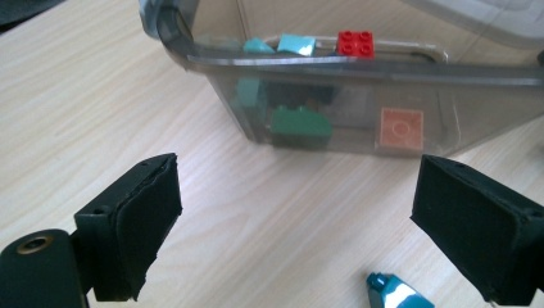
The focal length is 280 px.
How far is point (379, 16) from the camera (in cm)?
30.4
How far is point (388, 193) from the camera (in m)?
0.229
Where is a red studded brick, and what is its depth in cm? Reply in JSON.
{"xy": [354, 42], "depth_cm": 26.2}
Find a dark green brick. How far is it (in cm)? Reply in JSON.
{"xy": [298, 121], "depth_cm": 19.5}
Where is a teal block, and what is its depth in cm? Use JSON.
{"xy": [393, 291], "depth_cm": 17.3}
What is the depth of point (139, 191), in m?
0.071
